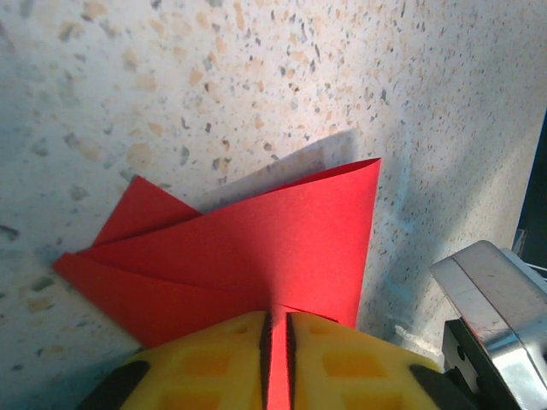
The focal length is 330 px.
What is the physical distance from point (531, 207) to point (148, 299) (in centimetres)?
61.8

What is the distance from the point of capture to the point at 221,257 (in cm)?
7.5

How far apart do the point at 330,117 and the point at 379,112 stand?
0.029 metres

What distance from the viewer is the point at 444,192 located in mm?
189

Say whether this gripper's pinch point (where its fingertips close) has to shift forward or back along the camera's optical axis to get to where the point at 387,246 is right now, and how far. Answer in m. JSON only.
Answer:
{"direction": "forward", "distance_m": 0.055}

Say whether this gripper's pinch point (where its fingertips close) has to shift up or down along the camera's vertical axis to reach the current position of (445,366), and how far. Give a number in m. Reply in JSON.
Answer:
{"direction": "down", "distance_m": 0.054}

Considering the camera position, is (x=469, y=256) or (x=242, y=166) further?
(x=469, y=256)

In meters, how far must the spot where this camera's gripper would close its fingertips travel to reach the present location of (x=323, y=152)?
0.051

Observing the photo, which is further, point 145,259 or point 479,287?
point 479,287

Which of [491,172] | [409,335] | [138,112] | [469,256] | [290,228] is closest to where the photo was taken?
[138,112]

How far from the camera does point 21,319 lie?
0.052 meters

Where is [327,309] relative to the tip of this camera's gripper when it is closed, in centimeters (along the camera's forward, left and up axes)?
(2.1, -1.7, -0.2)

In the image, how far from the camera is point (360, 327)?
0.149 m

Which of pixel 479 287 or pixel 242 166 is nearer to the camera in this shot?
pixel 242 166

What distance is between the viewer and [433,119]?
0.497 feet

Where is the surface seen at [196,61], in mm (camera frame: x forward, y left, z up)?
(62, 15, 27)

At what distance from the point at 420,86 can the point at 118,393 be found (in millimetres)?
141

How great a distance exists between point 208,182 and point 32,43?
3.7 cm

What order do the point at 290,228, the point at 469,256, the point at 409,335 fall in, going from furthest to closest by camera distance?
1. the point at 409,335
2. the point at 469,256
3. the point at 290,228

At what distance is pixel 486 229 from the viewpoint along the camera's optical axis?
0.308 metres

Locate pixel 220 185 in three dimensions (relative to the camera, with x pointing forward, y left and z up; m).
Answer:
(0.074, 0.012, 0.004)

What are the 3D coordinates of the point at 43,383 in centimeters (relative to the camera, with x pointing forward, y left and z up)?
(5.7, 4.0, -3.1)

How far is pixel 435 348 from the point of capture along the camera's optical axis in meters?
0.274

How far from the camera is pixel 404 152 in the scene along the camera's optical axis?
5.43 inches

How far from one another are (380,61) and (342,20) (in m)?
0.025

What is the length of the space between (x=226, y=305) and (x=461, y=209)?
20.1cm

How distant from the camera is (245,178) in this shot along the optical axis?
7.8 centimetres
